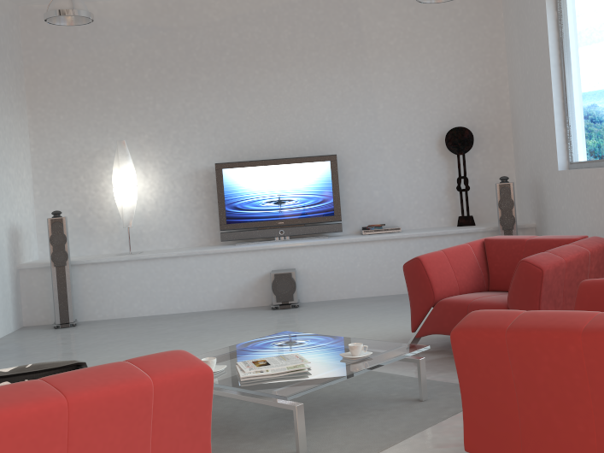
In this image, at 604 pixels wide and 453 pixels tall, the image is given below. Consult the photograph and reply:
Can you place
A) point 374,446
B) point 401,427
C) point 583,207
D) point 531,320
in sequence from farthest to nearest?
point 583,207 → point 401,427 → point 374,446 → point 531,320

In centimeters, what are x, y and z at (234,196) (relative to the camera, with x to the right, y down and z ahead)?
(-75, -34, 847)

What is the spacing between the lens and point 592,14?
6335 millimetres

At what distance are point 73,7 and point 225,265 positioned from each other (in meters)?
3.19

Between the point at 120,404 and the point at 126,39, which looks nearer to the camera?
the point at 120,404

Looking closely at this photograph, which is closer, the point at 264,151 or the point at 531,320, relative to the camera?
the point at 531,320

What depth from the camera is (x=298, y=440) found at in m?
3.49

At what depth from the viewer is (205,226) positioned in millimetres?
8729

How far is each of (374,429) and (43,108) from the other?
6325 millimetres

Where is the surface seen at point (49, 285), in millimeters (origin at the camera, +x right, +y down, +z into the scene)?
(-2642, 606, 8164)

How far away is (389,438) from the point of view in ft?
11.9

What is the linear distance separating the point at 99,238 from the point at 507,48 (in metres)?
5.15

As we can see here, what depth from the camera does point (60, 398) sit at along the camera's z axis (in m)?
2.24

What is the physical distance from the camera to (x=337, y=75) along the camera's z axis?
340 inches

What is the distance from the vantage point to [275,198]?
8473mm

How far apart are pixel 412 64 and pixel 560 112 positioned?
6.76 feet

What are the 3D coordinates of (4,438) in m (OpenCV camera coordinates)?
(-0.79, 0.56, 2.11)

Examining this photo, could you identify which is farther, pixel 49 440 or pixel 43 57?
pixel 43 57

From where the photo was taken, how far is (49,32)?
8.62 meters

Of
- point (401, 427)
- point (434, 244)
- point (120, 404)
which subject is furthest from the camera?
point (434, 244)

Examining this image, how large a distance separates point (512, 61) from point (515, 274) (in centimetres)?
448

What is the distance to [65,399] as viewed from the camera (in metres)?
2.25

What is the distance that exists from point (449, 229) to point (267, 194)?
2045 mm
